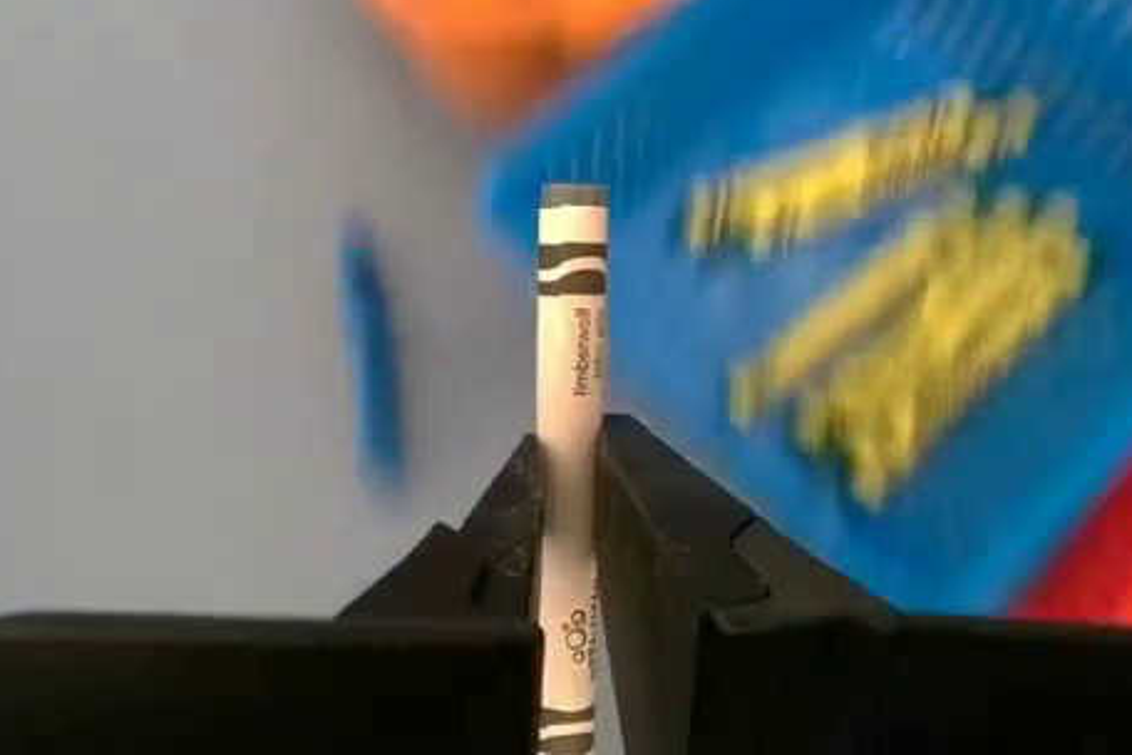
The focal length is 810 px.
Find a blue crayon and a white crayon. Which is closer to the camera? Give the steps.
Blue crayon: pixel (378, 358), depth ≈ 19.8 cm
White crayon: pixel (574, 334), depth ≈ 9.6 cm
Compare the depths: 9.6 < 19.8
Closer to the camera: white crayon
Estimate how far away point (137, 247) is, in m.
0.220
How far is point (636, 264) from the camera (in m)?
0.204
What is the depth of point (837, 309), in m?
0.191
